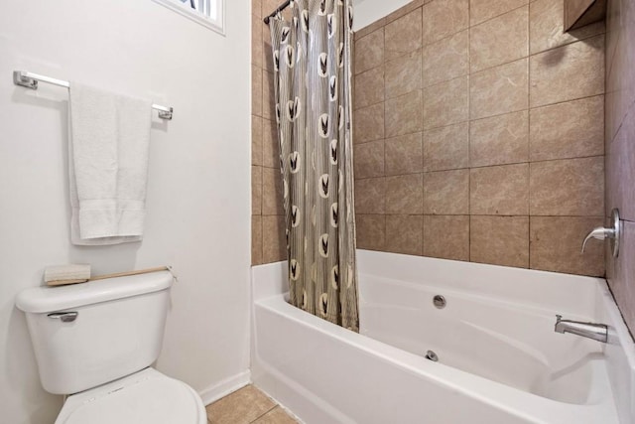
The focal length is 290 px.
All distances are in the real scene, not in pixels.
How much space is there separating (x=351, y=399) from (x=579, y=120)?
5.40 feet

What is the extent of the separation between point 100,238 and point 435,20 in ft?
7.26

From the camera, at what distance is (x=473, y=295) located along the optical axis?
5.52ft

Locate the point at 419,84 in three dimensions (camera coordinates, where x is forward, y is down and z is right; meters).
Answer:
(1.94, -0.85, 0.68)

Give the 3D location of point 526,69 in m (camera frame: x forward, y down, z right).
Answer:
(1.53, -0.76, 1.11)

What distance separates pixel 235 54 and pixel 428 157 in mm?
1315

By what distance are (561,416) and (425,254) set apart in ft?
3.98

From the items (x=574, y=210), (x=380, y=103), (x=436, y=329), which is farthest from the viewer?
(x=380, y=103)

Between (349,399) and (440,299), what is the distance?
0.90m

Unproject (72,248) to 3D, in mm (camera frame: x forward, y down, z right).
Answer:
(1114, 141, -942)

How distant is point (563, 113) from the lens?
1430mm

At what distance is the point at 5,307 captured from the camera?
0.99m

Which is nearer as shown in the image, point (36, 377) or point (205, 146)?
point (36, 377)

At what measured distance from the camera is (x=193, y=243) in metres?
1.45

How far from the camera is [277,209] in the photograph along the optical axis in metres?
1.77

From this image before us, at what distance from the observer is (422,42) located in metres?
1.92

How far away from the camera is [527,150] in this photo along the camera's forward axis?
1524 mm

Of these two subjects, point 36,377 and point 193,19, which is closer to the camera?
point 36,377

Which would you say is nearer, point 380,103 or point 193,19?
point 193,19

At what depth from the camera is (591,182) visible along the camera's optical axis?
1367 millimetres

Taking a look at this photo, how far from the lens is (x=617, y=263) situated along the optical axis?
989mm

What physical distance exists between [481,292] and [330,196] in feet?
3.49

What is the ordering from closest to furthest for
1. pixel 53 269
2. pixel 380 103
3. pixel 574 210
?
pixel 53 269 → pixel 574 210 → pixel 380 103
